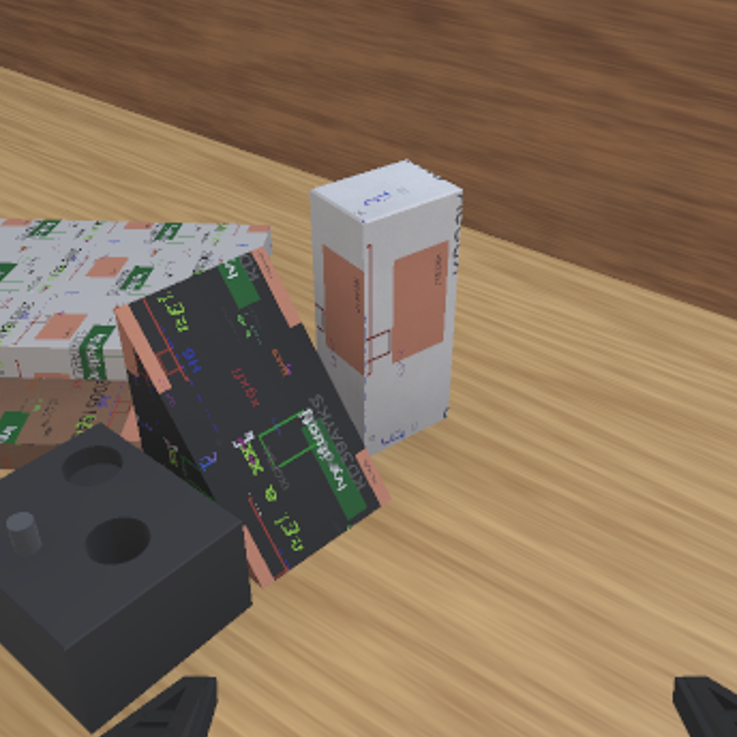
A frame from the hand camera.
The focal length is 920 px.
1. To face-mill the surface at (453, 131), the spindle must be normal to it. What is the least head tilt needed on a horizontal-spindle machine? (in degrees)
0
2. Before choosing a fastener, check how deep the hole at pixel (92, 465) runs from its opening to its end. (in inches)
0.3
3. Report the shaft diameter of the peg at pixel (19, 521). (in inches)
0.3
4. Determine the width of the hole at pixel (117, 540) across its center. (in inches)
0.7
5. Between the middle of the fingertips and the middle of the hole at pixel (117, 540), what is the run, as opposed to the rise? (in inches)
4.8
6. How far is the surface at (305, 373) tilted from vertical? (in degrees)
40
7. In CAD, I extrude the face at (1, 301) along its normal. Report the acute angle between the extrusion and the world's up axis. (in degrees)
8
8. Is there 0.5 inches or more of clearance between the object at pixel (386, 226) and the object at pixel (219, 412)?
no
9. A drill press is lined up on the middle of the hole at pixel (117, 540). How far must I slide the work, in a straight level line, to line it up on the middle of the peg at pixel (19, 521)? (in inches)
1.0
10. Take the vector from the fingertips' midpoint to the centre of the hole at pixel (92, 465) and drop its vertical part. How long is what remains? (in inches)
6.2
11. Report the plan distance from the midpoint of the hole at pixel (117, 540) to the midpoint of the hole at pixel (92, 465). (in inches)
1.4
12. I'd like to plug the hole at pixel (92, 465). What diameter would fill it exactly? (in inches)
0.7
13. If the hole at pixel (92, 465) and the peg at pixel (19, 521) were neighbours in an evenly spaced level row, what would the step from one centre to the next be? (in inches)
1.4
